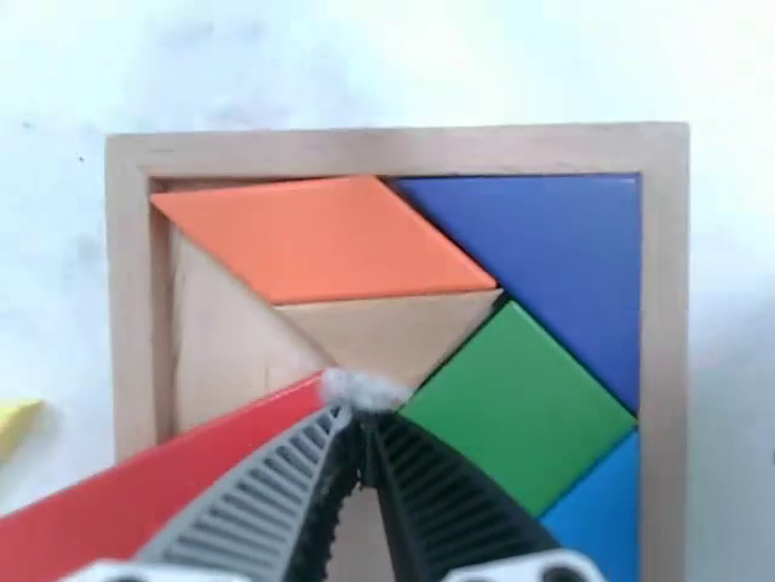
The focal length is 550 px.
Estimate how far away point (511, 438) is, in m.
0.12
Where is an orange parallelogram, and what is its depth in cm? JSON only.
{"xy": [322, 235], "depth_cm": 11.3}
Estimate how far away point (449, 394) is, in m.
0.12
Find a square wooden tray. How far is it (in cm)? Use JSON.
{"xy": [388, 148], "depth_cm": 11.1}
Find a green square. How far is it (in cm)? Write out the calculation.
Position in the image: (515, 405)
Opposite edges: (455, 354), (581, 475)
Apparent span = sqrt((581 - 455)^2 + (475 - 354)^2) = 175 px
Real span ≈ 3.6 cm
Distance from the camera = focal length * real span / apparent span = 550 * 3.6 / 175 = 11.3 cm
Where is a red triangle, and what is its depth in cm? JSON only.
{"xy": [145, 485], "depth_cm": 11.8}
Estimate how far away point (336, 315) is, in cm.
11.5
